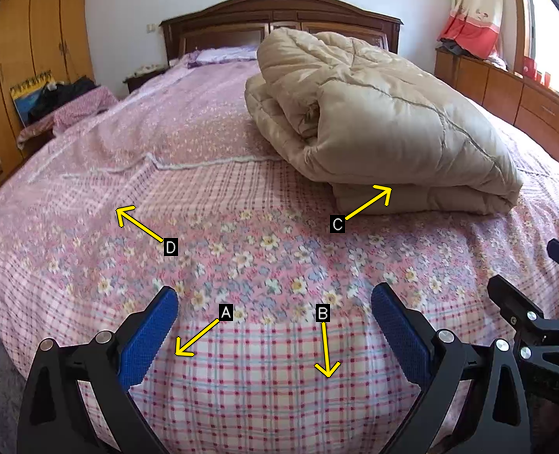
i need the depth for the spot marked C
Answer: Approximately 6.3 inches
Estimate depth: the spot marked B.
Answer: Approximately 3.9 inches
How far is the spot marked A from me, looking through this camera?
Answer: Approximately 4.1 inches
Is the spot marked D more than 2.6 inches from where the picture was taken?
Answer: Yes
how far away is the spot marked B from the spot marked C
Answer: Approximately 5.1 inches
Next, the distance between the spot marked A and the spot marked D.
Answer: Approximately 5.2 inches
